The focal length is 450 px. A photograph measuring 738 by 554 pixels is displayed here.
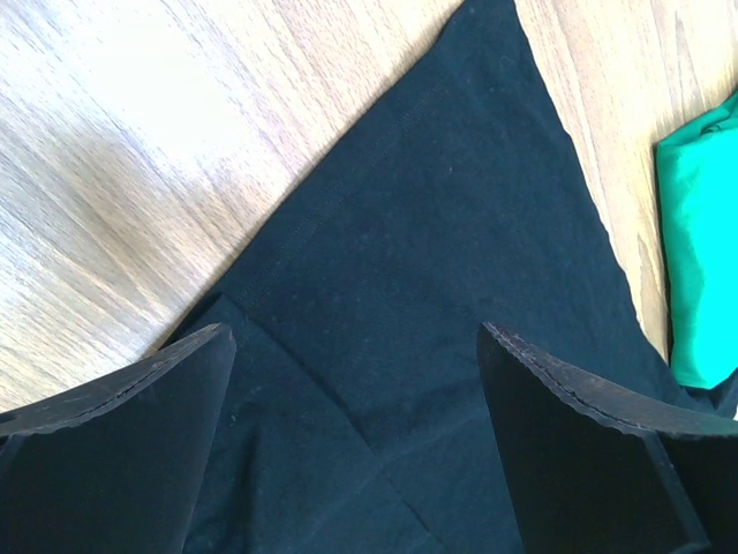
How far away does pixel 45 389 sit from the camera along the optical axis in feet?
0.598

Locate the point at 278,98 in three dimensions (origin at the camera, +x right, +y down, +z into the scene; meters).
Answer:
(-0.041, -0.081, 0.198)

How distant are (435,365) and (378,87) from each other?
163 mm

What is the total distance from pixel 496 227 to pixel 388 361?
10.5 cm

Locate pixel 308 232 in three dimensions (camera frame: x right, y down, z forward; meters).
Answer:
(-0.031, -0.025, 0.219)

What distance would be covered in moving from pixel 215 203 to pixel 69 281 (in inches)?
2.53

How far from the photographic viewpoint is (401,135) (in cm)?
23.1

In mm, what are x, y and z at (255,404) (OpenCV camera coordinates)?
(-58, 60, 225)

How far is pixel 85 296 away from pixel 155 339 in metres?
0.033

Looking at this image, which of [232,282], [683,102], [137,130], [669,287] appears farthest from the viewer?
[669,287]

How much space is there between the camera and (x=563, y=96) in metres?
0.280

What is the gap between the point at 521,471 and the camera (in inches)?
4.35

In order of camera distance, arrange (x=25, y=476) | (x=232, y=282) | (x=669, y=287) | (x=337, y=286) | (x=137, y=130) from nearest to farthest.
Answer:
(x=25, y=476), (x=137, y=130), (x=232, y=282), (x=337, y=286), (x=669, y=287)

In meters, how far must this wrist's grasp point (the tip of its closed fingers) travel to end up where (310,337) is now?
0.089

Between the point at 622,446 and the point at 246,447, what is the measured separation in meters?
0.199

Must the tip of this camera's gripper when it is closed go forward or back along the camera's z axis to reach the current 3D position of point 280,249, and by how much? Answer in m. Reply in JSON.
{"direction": "forward", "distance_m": 0.065}

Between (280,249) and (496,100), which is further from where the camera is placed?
(496,100)

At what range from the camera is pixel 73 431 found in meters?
0.071

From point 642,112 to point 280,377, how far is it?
310mm

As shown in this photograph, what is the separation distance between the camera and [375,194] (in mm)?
232

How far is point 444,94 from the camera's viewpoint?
0.237 meters

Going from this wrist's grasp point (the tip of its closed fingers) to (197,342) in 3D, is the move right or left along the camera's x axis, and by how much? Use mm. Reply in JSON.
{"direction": "left", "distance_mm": 43}

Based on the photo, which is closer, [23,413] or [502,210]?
[23,413]

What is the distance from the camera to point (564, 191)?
0.982ft

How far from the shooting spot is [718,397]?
46.5cm

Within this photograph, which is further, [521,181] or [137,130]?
[521,181]

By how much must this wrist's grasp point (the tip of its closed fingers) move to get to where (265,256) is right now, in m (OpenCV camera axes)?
(-0.044, -0.029, 0.063)
